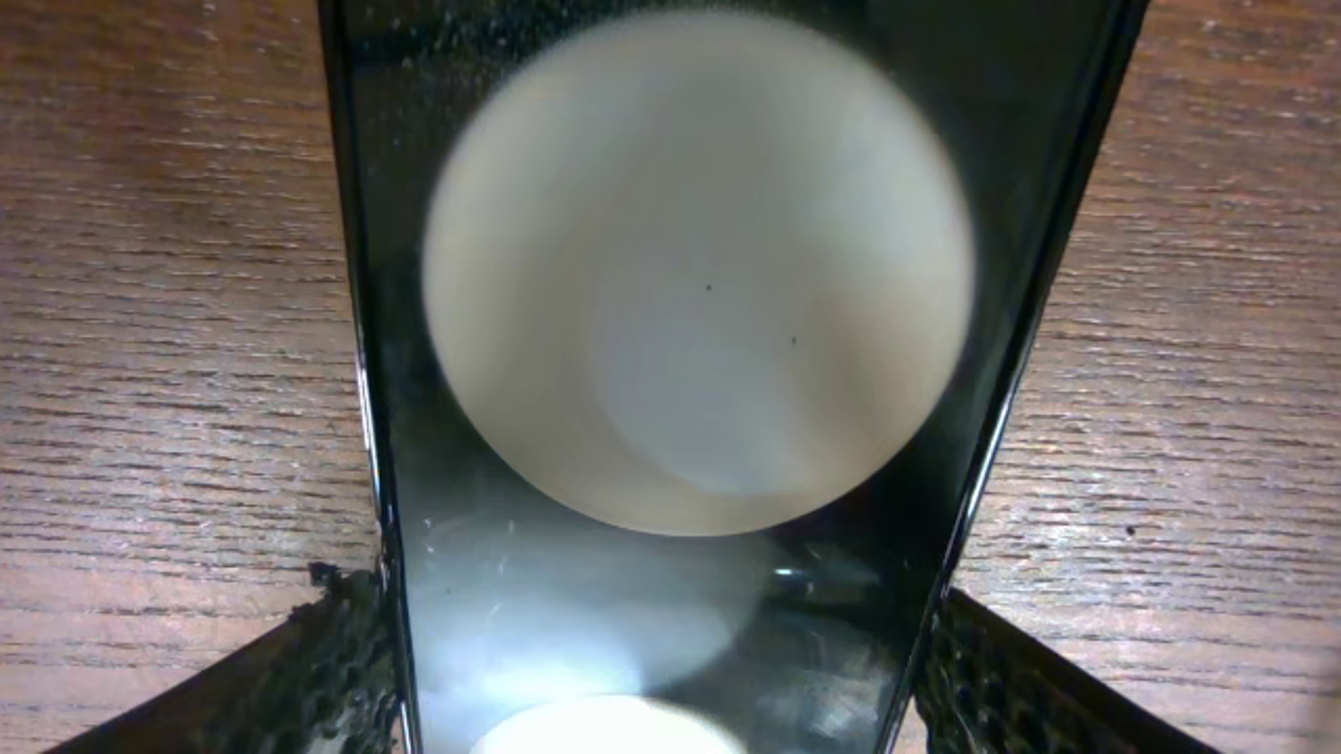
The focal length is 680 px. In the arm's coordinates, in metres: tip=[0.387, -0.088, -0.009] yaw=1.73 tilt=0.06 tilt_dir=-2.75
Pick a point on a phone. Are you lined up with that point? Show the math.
Phone: at (734, 639)
Where the gripper would land: (664, 618)
Error right in the image ≈ 0.009 m
Error up in the image ≈ 0.002 m
Image right, in the arm's axes = (cos(yaw), sin(yaw)) = (cos(1.73), sin(1.73)) = (-0.159, 0.987)
Image up, in the arm's axes = (-sin(yaw), cos(yaw)) = (-0.987, -0.159)
Move = error right × image right + error up × image up = 0.009 × (-0.159, 0.987) + 0.002 × (-0.987, -0.159) = (-0.003, 0.009) m
Target = tip + move = (0.387, -0.088) + (-0.003, 0.009) = (0.384, -0.079) m
Length of the move = √((-0.003)² + 0.009²) = 0.009 m
Lined up (within 0.02 m)? 0.009 < 0.02, so yes
